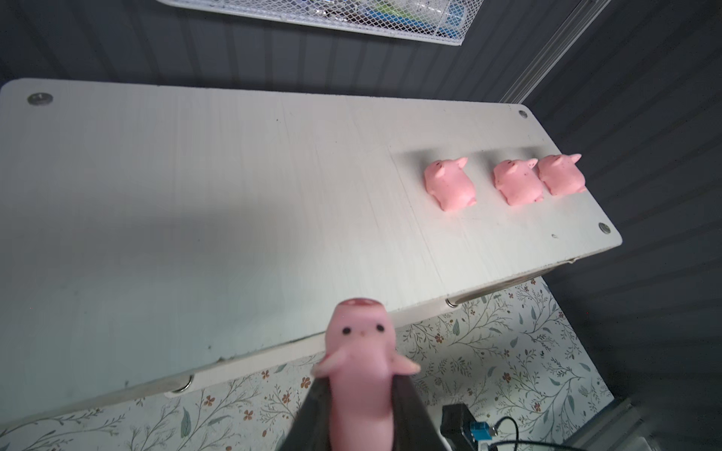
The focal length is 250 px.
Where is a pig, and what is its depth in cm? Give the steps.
Position in the image: (449, 185)
Edge pixels: (443, 160), (455, 209)
Span in the image = sqrt((455 - 443)^2 + (209 - 160)^2) = 50 px
Actual span: about 3.9 cm
Depth = focal length * actual span / span in the image = 250 * 3.9 / 50 = 19.5 cm
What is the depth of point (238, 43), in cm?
40.1
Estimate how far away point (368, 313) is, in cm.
8.8
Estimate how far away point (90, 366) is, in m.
0.117
